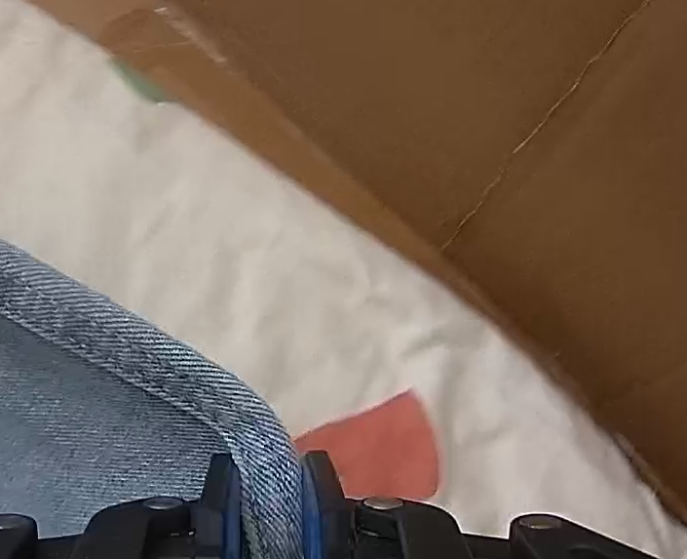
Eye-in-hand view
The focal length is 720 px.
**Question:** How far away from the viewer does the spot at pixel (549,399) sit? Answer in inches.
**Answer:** 12.6 in

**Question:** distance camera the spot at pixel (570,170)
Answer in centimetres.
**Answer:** 28.0 cm

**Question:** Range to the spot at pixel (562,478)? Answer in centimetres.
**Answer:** 30.3 cm

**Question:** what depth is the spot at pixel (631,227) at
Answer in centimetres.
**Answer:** 26.8 cm

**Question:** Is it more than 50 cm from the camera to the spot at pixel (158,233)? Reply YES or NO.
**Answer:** NO

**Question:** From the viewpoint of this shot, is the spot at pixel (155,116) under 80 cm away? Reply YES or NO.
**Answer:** YES

